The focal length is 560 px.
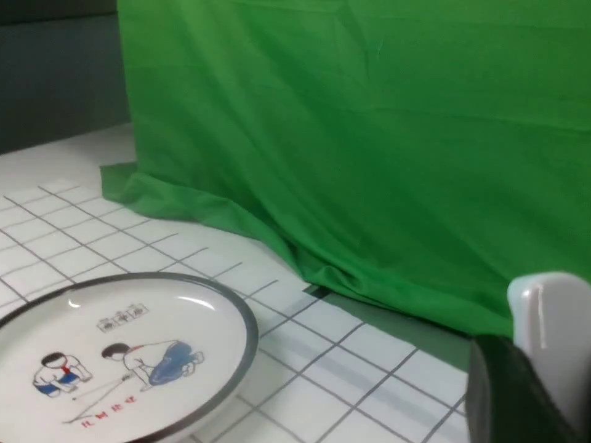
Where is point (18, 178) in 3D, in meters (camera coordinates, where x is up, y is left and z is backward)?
(0.052, 0.336, -0.716)

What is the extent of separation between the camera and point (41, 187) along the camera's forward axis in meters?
0.688

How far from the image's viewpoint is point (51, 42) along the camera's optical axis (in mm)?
1551

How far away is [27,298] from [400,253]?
1.006 ft

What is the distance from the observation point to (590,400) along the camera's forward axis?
106 millimetres

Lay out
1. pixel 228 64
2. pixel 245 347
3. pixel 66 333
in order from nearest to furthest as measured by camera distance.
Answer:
pixel 245 347
pixel 66 333
pixel 228 64

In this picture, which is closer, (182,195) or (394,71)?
(394,71)

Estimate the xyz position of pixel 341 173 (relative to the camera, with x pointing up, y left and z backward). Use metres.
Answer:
(0.040, -0.039, -0.465)

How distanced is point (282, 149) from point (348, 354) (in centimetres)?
20.2

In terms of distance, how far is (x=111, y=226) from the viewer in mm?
589

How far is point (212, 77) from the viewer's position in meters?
0.544

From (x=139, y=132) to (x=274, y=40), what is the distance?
0.247 meters

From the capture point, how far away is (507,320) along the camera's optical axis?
1.265 feet

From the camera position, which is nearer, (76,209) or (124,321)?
(124,321)

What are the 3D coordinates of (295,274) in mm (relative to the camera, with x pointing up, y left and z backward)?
(-47, 0, -495)

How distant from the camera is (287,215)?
0.527 metres

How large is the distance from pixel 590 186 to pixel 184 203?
39.2cm

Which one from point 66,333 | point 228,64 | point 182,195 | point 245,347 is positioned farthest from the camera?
point 182,195

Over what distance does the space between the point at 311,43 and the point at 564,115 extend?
0.206 meters

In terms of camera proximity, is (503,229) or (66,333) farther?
(66,333)

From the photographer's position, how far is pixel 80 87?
1.615m

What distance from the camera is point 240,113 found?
533 millimetres

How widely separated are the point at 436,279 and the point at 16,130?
142.4cm
